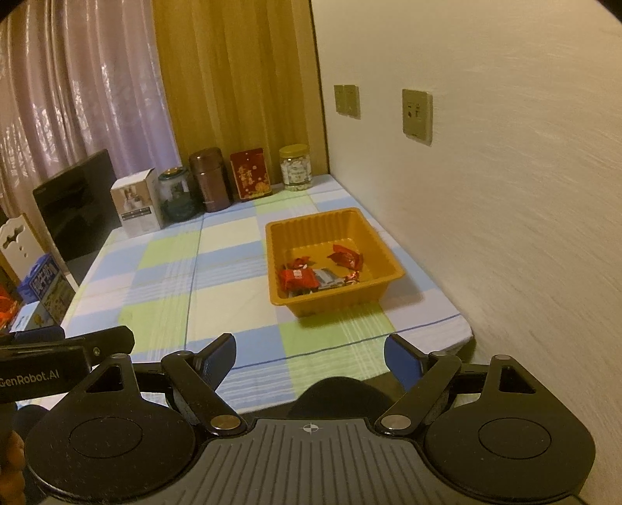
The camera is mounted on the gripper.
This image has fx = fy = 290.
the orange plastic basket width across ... 22cm
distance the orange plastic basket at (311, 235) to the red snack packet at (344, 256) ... 12cm
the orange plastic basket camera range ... 66cm
